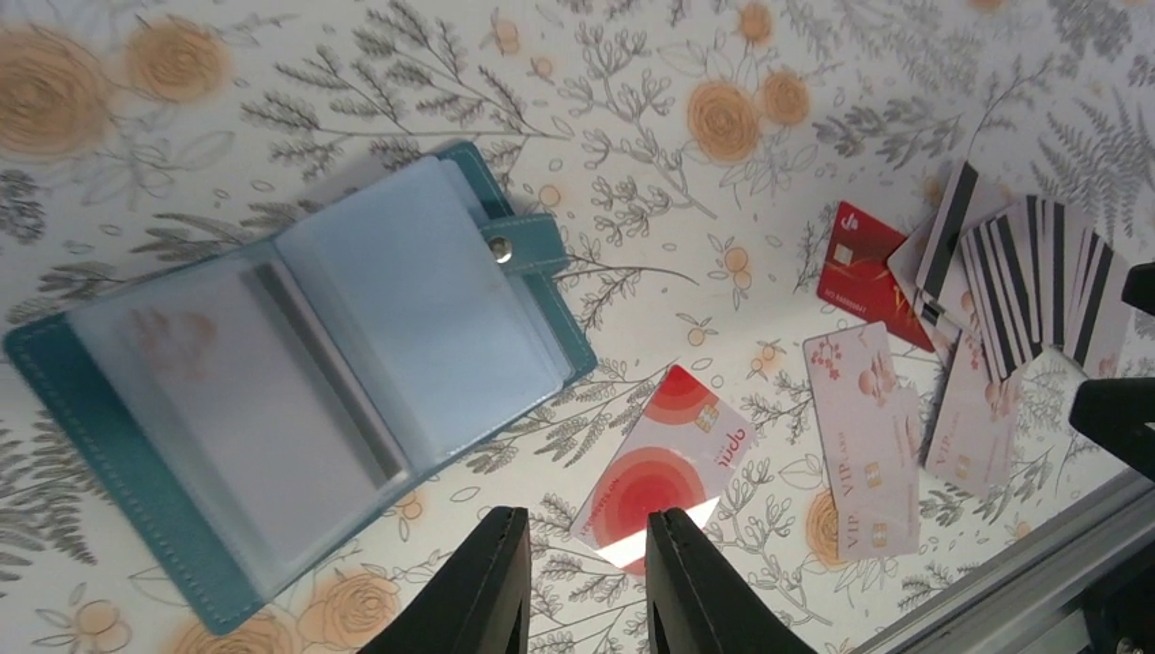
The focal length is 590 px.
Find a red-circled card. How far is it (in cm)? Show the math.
Location: (672, 469)
Endpoints: (611, 563), (718, 399)
Span in pixels = √((718 − 611)² + (563 − 399)²) = 196 px
Physical span ≈ 8.4 cm
Distance from the camera = focal length × physical span / span in pixels = 590 × 8.4 / 196 = 25.3 cm
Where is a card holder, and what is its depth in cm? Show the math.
Location: (247, 384)
Endpoints: (109, 490), (507, 202)
Span in pixels = √((507 − 109)² + (490 − 202)²) = 491 px
Physical span ≈ 15.5 cm
Distance from the camera = focal length × physical span / span in pixels = 590 × 15.5 / 491 = 18.6 cm
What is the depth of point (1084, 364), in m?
0.36
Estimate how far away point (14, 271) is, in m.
0.18
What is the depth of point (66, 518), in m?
0.18
